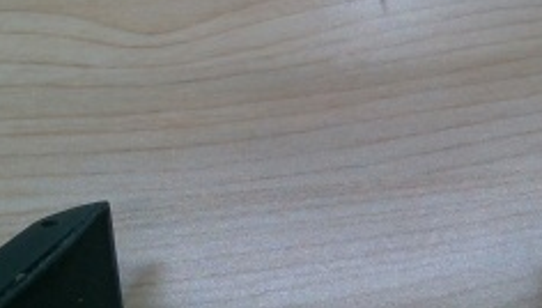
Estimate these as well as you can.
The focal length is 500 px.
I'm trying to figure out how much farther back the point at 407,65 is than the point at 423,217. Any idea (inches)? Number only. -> 0.8
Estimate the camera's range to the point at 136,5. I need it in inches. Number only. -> 5.7
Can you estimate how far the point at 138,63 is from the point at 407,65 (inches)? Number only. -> 2.7
